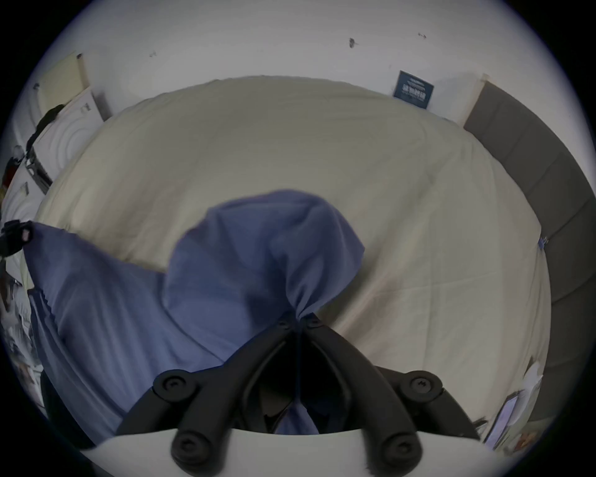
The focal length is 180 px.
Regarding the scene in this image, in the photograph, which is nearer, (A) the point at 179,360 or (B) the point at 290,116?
(A) the point at 179,360

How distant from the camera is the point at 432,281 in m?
0.135

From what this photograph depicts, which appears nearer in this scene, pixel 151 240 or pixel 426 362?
pixel 426 362

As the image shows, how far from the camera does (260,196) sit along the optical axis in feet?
0.553

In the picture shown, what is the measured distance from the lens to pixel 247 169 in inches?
7.40

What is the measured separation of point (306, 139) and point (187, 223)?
18.7cm

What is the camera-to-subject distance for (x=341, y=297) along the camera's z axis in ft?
0.421

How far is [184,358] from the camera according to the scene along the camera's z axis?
96mm

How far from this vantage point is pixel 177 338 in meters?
0.102

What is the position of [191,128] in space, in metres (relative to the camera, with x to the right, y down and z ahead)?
(-0.197, -0.205, 0.247)

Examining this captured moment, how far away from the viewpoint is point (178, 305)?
11.3 cm

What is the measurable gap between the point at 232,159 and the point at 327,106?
0.830 ft

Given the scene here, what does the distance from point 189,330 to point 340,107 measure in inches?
17.06

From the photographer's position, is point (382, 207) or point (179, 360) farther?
point (382, 207)

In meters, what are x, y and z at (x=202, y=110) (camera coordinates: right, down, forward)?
(-0.219, -0.293, 0.294)

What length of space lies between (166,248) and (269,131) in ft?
0.692

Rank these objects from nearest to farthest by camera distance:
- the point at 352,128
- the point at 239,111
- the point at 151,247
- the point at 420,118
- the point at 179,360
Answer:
1. the point at 179,360
2. the point at 151,247
3. the point at 352,128
4. the point at 239,111
5. the point at 420,118

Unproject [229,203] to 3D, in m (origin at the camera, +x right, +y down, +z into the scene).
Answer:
(-0.067, -0.035, 0.163)

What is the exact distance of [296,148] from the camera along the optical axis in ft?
0.688

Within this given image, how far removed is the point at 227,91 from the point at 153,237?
491 millimetres

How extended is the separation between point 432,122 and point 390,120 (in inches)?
9.57

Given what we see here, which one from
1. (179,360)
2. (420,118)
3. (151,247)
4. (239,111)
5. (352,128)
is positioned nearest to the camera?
(179,360)

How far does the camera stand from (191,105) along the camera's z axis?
1.068 ft
